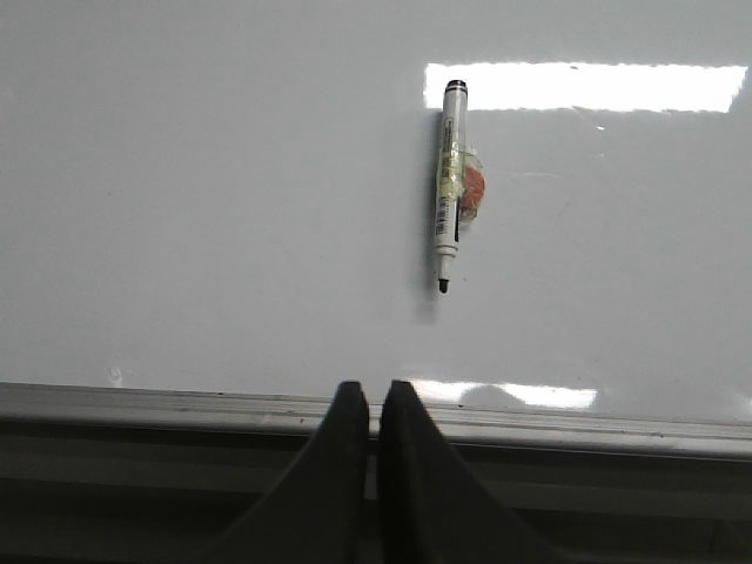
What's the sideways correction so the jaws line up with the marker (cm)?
Laterally, the marker lies away from the gripper tips by 4.8 cm right.
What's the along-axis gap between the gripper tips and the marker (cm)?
Measured along the approach axis, the fingertips are short of the marker by 24.3 cm.
